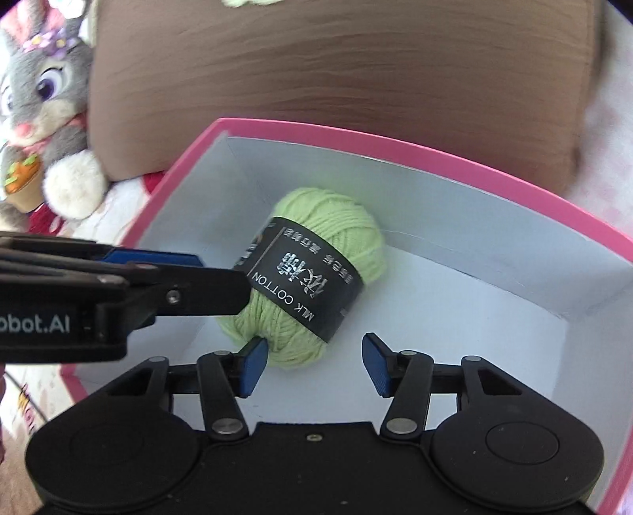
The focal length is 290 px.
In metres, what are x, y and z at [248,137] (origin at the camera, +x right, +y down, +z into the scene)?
(-0.043, -0.091, 0.177)

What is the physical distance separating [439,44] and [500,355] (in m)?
0.200

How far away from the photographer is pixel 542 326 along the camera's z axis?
0.165m

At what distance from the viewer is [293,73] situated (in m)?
0.169

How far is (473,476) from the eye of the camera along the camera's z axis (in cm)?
3.6

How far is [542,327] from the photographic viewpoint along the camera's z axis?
0.538ft

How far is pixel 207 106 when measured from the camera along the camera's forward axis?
0.728ft

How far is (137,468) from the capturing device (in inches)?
1.49

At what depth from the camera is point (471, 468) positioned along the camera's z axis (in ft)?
0.125

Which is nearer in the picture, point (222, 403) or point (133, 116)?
point (222, 403)

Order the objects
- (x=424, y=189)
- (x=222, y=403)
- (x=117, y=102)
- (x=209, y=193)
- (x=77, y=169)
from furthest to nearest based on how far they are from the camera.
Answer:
(x=77, y=169) > (x=117, y=102) > (x=209, y=193) > (x=424, y=189) > (x=222, y=403)

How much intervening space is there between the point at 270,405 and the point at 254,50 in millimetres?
258

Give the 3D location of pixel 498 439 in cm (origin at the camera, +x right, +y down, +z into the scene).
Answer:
(3.7, 3.3, 4.4)

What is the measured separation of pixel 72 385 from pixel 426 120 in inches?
10.89

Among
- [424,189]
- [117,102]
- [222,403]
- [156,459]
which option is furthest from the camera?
[117,102]

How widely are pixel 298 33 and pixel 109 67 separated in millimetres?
299

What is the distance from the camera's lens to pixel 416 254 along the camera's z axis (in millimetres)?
212

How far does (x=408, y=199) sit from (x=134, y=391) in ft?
0.522

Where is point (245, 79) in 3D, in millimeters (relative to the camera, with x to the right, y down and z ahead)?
(-52, -151, 186)

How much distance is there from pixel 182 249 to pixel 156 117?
7.04 inches

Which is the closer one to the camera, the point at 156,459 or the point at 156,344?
the point at 156,459

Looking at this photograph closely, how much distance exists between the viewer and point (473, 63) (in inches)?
4.61

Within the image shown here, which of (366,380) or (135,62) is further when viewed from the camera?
(135,62)
